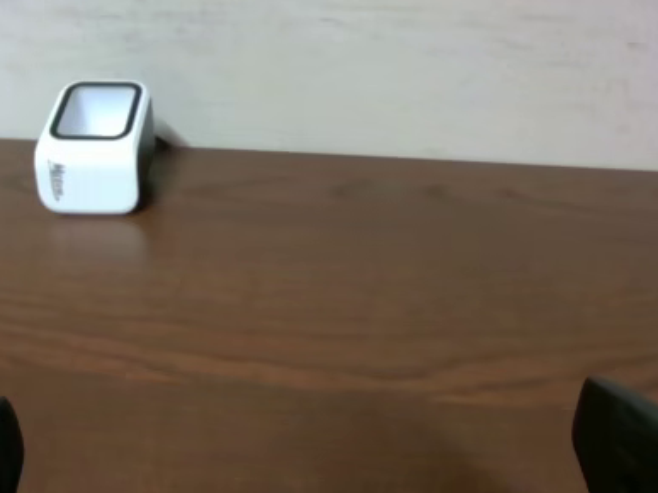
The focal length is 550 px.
What's the z-distance of the surface at <526, 85> from the camera? Answer in meters.

0.574 metres

distance from camera to the surface at <131, 153>? Answer in meters.

0.451 metres

Q: distance between the surface at <226, 434> and the surface at <526, 85>? Answer in meters.

0.462 metres

i need the depth for the surface at <226, 434>
Answer in meters.

0.292 metres

the surface at <24, 240> or the surface at <0, 51> nearer to camera

the surface at <24, 240>

